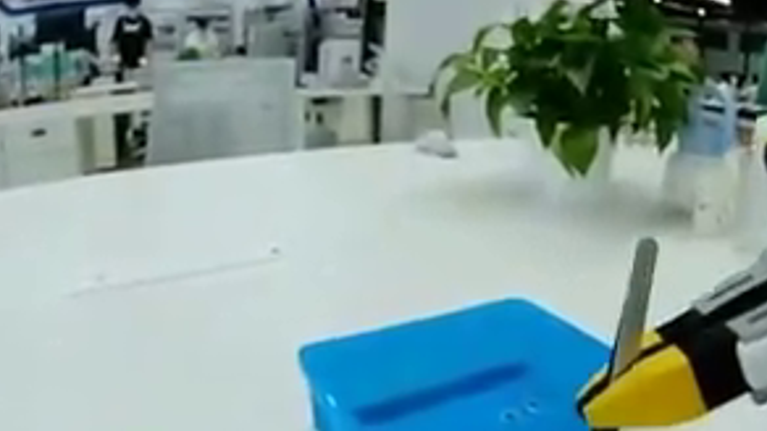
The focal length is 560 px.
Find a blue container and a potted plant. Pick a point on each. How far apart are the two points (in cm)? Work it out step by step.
Blue container: pixel (447, 411), depth ≈ 33.9 cm
Potted plant: pixel (592, 74), depth ≈ 71.5 cm
Gap across the image ≈ 37.7 cm
Depth gap = 71.5 − 33.9 = 37.6 cm
Straight-line distance = √(gap across the image² + depth gap²) = √(37.7² + 37.6²) = 53.2 cm
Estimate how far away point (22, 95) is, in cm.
390.4
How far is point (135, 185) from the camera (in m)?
0.854
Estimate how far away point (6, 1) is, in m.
3.720
